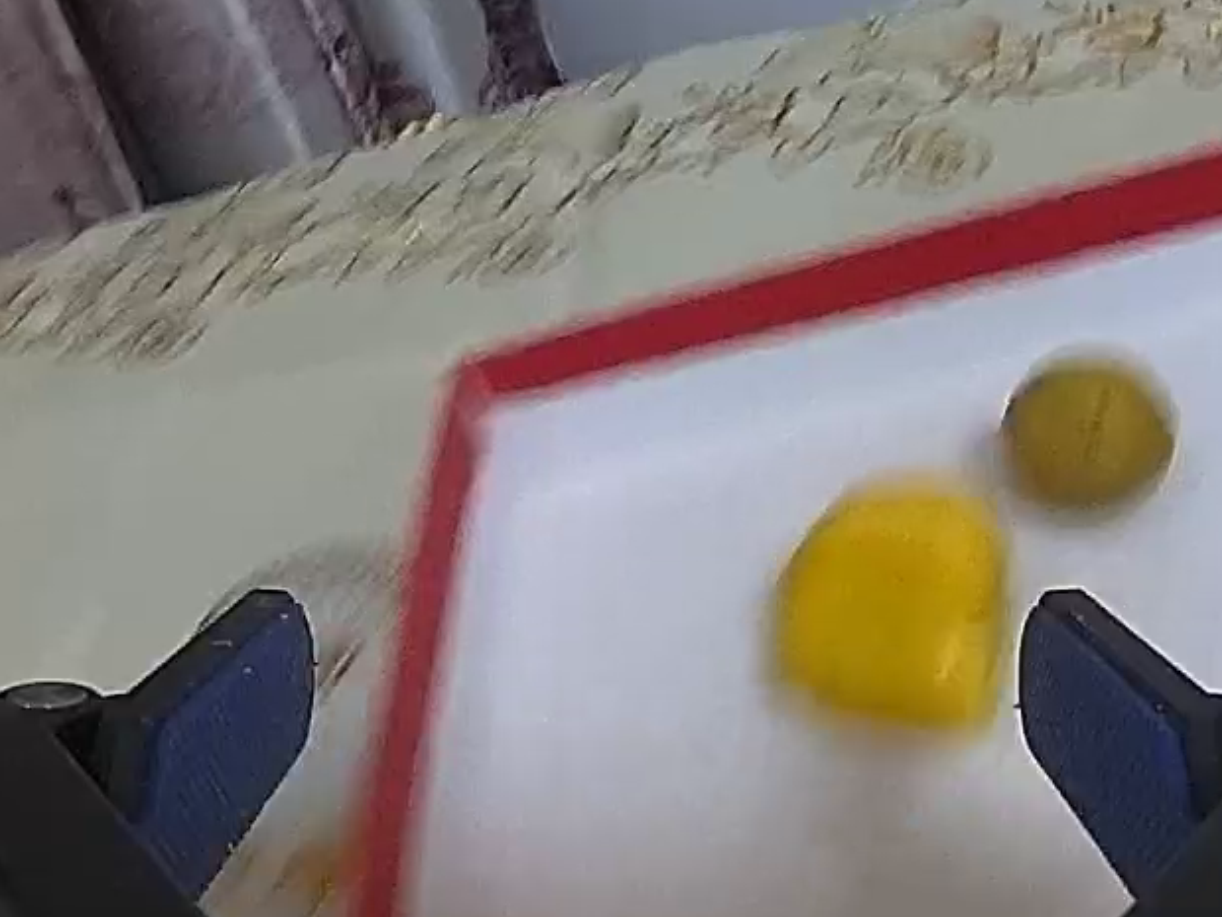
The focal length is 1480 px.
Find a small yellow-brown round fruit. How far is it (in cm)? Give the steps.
Pixel: (1092, 424)
Edge pixels: (1002, 434), (1173, 434)
Span in pixels = 1173 - 1002 = 171 px
Actual span ≈ 3.1 cm
Depth = focal length * actual span / span in pixels = 1480 * 3.1 / 171 = 26.8 cm
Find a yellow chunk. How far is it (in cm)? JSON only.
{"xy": [895, 592], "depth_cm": 23.3}
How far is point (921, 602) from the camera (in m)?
0.230
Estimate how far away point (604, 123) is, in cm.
49.0
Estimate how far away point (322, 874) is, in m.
0.247
